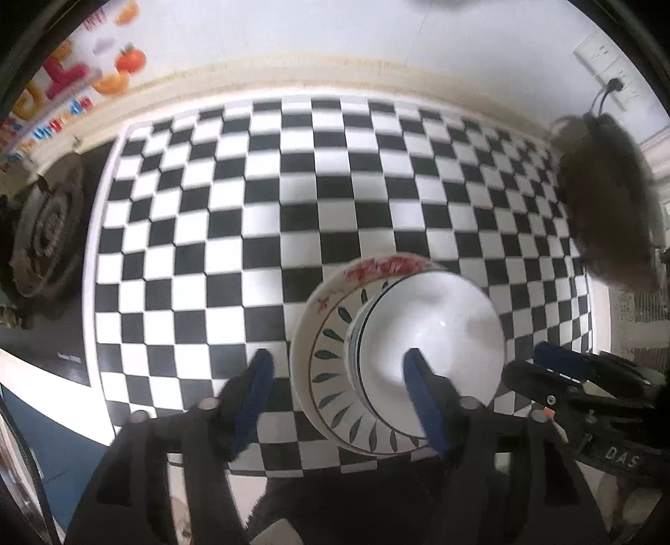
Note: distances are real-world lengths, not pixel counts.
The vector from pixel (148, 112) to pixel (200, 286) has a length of 34.2 cm.
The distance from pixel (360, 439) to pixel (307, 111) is 40.7 cm.
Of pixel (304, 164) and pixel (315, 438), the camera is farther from pixel (304, 164).
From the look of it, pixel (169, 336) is 23.7 cm from the camera.
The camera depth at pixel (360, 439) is 21.1 cm.
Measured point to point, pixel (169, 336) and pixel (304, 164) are 25.5 cm apart.
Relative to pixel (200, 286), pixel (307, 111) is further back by 5.1 cm.
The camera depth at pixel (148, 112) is 27.2 cm.
